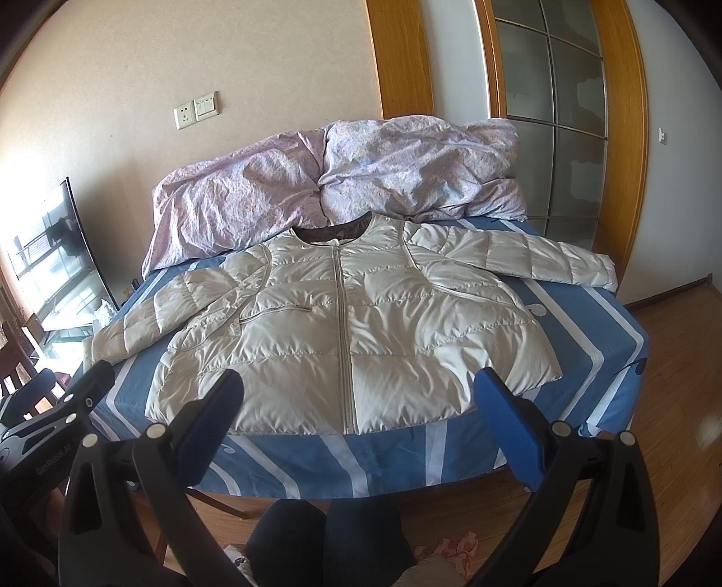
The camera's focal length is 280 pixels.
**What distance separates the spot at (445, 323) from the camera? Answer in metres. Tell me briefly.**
0.354 m or so.

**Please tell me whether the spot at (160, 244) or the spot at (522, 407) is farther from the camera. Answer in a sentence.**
The spot at (160, 244) lies farther out.

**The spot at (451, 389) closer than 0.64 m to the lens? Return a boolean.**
true

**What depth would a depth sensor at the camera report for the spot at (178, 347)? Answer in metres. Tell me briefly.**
Estimated at 0.367 m.

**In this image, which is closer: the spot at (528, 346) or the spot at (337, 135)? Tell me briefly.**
Going with the spot at (528, 346).

